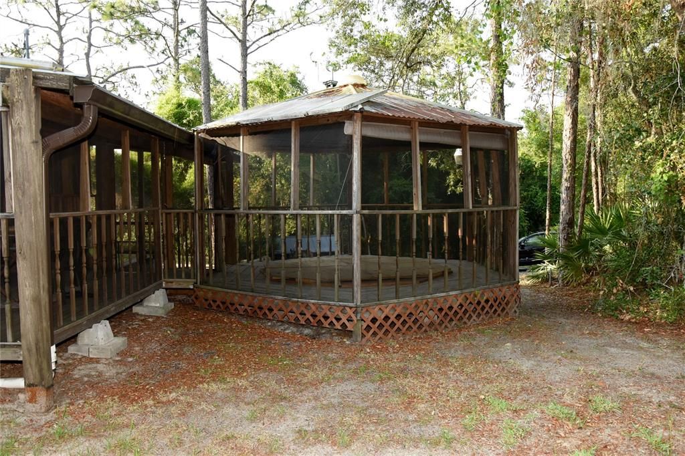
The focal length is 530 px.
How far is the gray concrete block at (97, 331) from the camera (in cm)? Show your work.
Edges: (77, 343), (111, 328)
Real size: about 38.5 cm
Size in the image = sqrt((111 - 77)^2 + (343 - 328)^2) = 37 px
Depth = focal length * real size / size in the image = 530 * 38.5 / 37 = 551.5 cm
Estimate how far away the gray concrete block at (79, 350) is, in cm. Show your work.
Edges: (67, 347), (89, 352)
Real size: about 22.2 cm
Size in the image = sqrt((89 - 67)^2 + (352 - 347)^2) = 23 px
Depth = focal length * real size / size in the image = 530 * 22.2 / 23 = 511.6 cm
